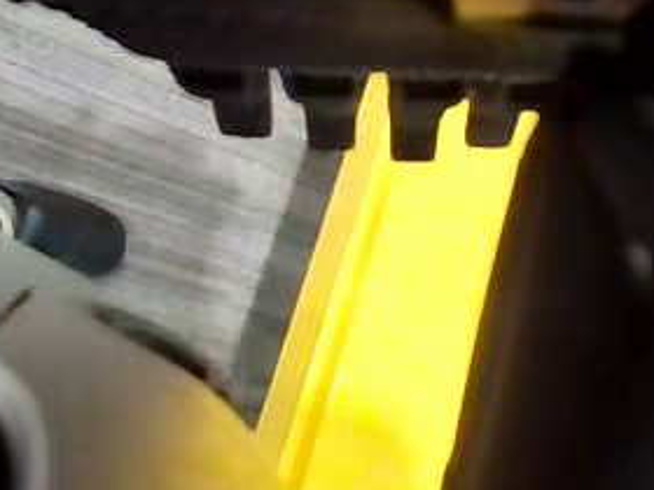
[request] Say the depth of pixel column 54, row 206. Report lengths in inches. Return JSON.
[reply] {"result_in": 21.6}
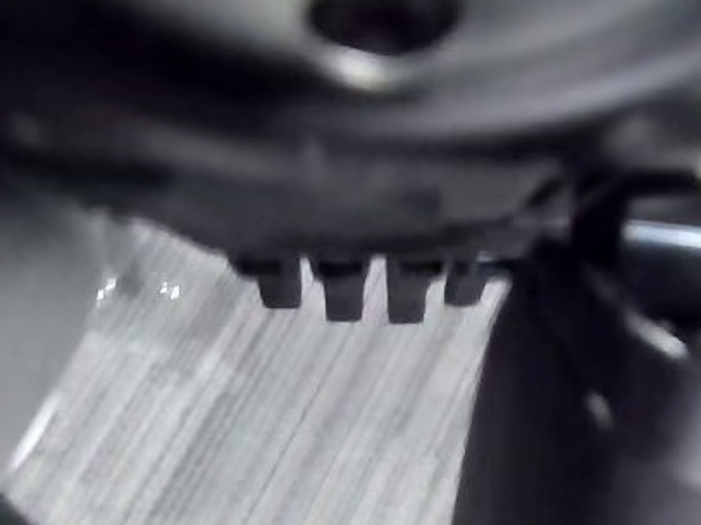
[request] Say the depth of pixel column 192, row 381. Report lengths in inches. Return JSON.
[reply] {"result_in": 22.2}
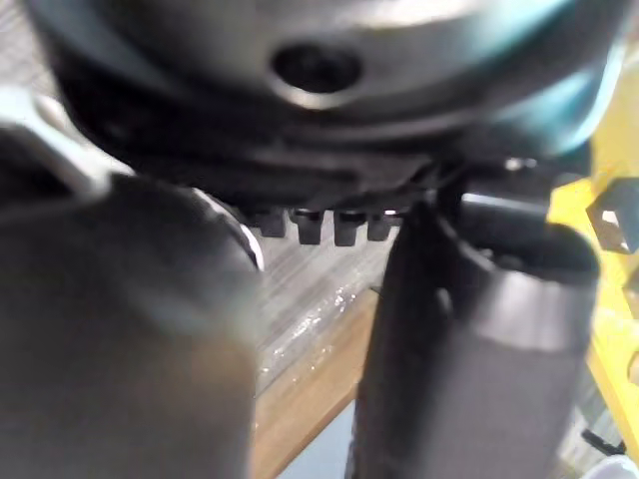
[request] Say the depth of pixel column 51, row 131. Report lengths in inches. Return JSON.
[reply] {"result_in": 4.1}
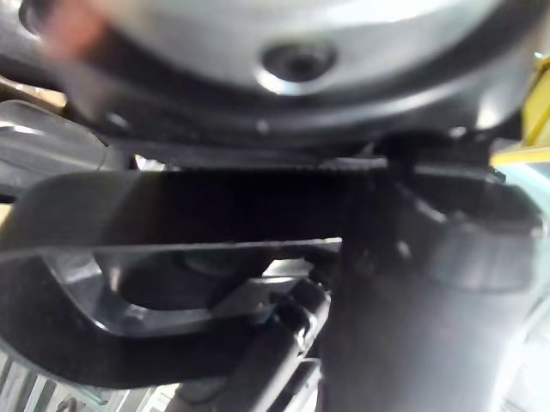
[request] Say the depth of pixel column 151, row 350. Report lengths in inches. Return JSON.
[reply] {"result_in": 6.1}
